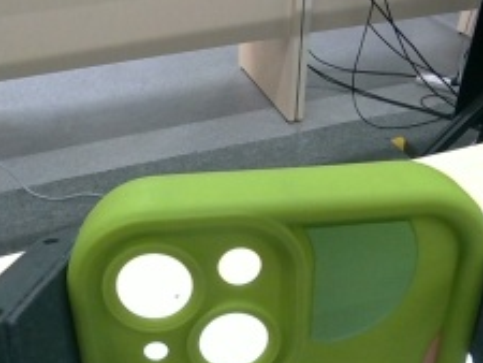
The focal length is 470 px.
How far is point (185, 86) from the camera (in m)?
2.075
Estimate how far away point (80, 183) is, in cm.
157.5
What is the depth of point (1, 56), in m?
1.350
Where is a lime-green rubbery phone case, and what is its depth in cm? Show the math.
Pixel: (273, 288)
Endpoints: (76, 318), (473, 318)
Apparent size = 473 - 76 = 397 px
Actual size ≈ 6.9 cm
Depth = focal length · actual size / apparent size = 470 · 6.9 / 397 = 8.2 cm
